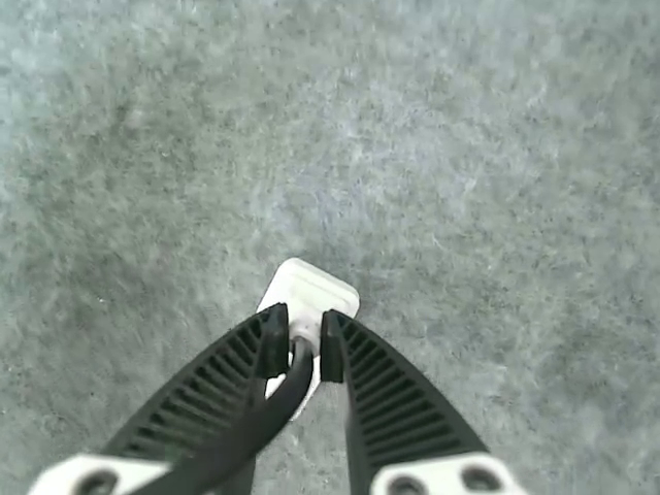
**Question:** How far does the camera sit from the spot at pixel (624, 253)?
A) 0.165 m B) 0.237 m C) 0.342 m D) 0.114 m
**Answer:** A) 0.165 m

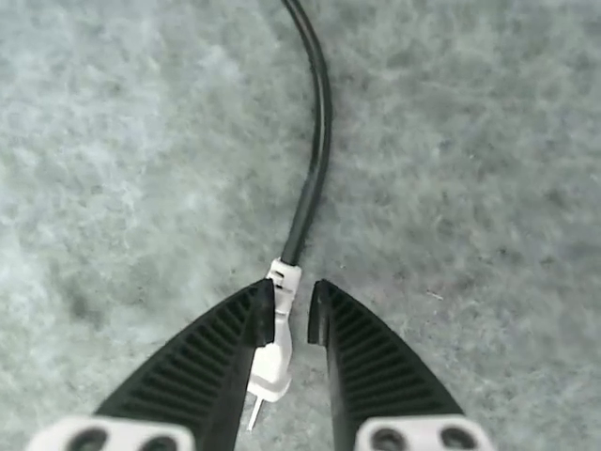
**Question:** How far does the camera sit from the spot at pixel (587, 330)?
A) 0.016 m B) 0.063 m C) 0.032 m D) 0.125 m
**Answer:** D) 0.125 m

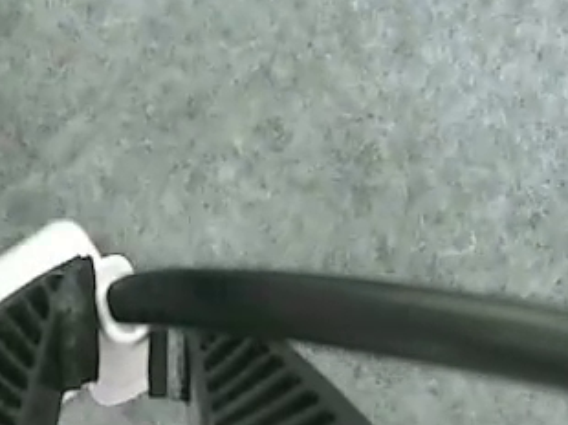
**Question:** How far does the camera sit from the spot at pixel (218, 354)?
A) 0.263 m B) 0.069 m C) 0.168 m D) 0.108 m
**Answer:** D) 0.108 m

